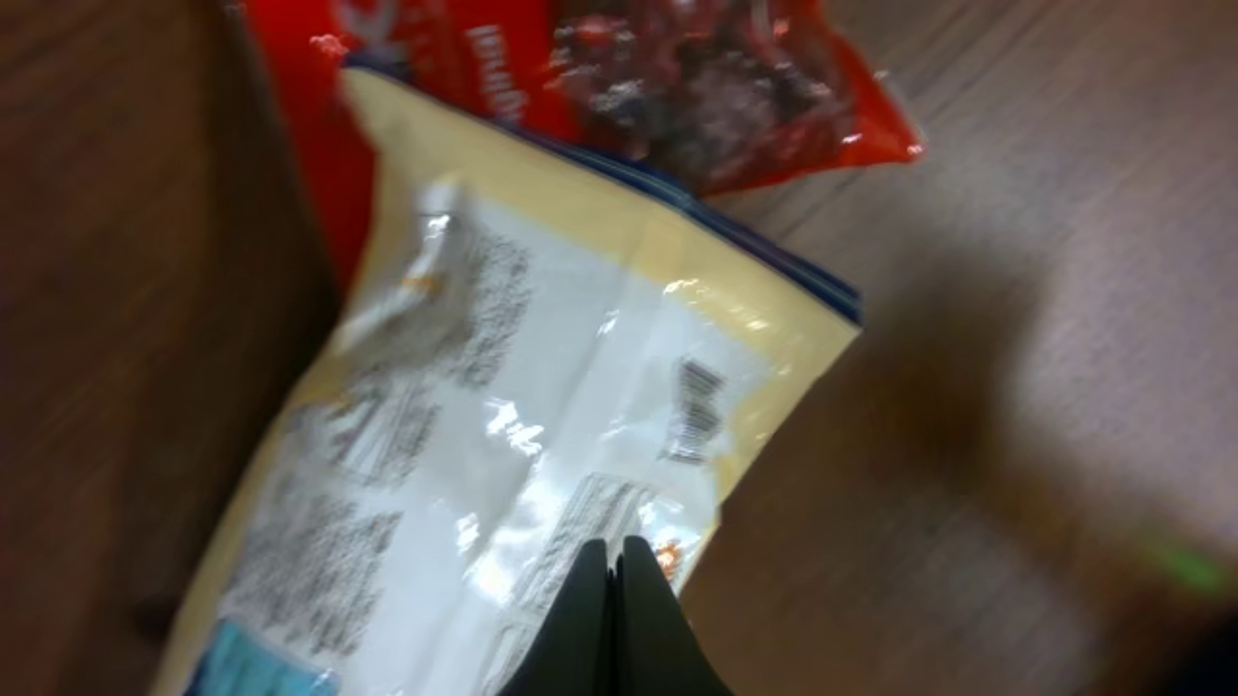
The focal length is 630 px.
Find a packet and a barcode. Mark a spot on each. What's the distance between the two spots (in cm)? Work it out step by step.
Packet: at (583, 345), depth ≈ 13.5 cm
Barcode: at (699, 422), depth ≈ 14.7 cm
Gap in the image plane ≈ 3.2 cm
Depth gap = 14.7 - 13.5 = 1.2 cm
Distance = √(gap in the image plane² + depth gap²) = √(3.2² + 1.2²) = 3.4 cm
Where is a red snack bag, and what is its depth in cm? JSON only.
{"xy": [716, 87], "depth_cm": 14.7}
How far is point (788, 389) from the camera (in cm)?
15.4
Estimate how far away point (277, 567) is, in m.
0.14
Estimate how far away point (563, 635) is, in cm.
6.5
